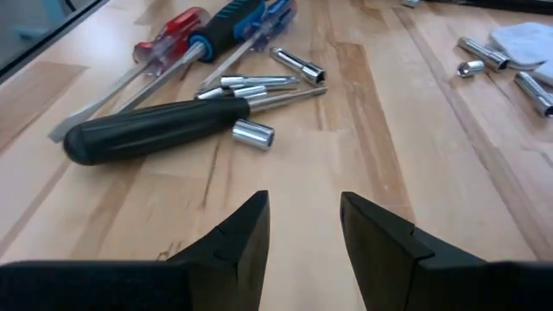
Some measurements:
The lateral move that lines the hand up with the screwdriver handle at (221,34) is 6.7 cm to the left.
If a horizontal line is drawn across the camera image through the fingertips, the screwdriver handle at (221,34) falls above it.
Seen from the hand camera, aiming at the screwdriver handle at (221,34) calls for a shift up.
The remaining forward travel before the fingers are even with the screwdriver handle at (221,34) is 19.3 cm.
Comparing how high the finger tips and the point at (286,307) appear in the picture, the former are higher.
